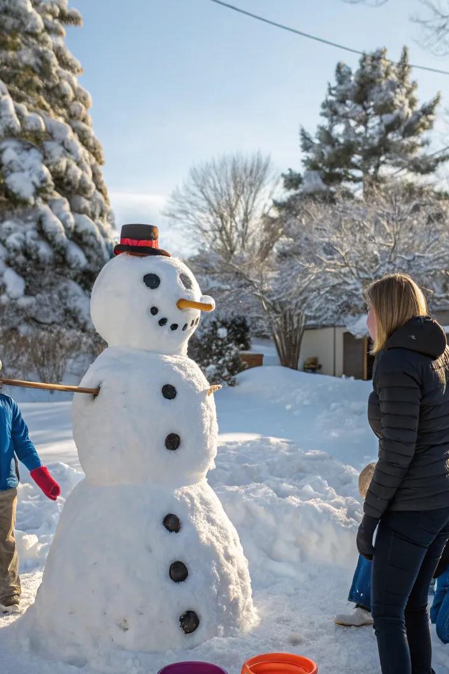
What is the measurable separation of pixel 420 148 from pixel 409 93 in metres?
2.64

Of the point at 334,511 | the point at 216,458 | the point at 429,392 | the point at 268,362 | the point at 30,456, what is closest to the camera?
the point at 429,392

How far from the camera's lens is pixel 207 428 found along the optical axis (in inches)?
149

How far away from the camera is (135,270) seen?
12.4ft

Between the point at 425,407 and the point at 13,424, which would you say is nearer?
the point at 425,407

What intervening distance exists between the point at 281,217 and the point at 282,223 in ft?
1.28

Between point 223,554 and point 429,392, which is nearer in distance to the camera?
point 429,392

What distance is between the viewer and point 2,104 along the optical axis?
1692 centimetres

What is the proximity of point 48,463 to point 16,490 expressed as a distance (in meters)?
2.31

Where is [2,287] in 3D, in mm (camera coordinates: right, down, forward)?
(-5038, -1103, 16281)

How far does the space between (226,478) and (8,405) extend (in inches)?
91.1

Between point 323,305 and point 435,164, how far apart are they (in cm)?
1042

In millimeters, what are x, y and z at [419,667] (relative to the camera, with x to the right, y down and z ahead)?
(771, 1304, 2780)

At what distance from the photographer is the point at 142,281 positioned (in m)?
3.76

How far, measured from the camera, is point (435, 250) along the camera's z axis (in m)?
16.6

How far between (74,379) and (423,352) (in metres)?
13.3

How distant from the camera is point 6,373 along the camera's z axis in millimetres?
13438

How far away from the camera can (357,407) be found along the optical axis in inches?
448

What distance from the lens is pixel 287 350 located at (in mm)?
21308

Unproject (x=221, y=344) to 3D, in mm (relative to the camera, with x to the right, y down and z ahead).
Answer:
(-77, 170, 15368)

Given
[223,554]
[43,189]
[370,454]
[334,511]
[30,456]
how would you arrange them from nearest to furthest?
1. [223,554]
2. [30,456]
3. [334,511]
4. [370,454]
5. [43,189]

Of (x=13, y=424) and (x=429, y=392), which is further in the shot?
(x=13, y=424)

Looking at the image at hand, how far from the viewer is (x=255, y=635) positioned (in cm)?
361
